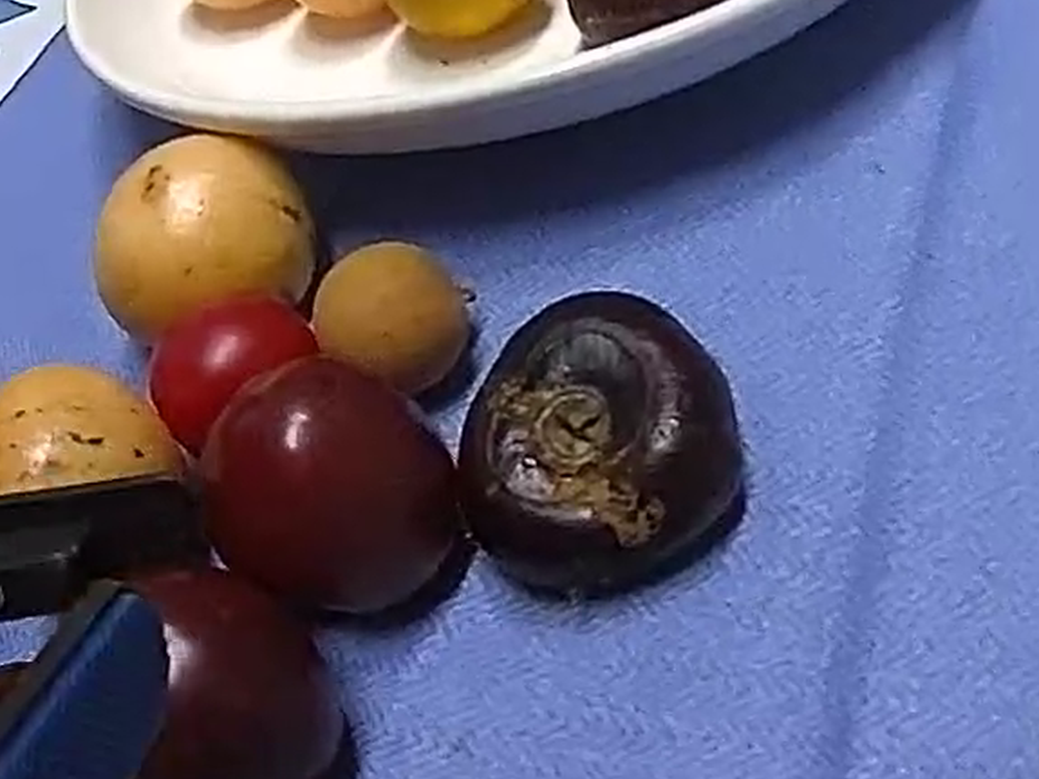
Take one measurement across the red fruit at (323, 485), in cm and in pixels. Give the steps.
Real size ≈ 4.0 cm
Edge pixels: (215, 426), (450, 554)
Size in the image = √((450 − 215)² + (554 − 426)²) = 268 px
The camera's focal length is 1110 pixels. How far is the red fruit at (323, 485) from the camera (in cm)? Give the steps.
Distance from the camera = focal length × real size / size in the image = 1110 × 4.0 / 268 = 16.6 cm
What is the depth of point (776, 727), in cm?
14.4
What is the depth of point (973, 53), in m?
0.223
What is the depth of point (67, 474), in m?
0.156
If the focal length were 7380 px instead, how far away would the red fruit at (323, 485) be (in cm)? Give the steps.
Distance from the camera = focal length × real size / size in the image = 7380 × 4.0 / 268 = 110.1 cm
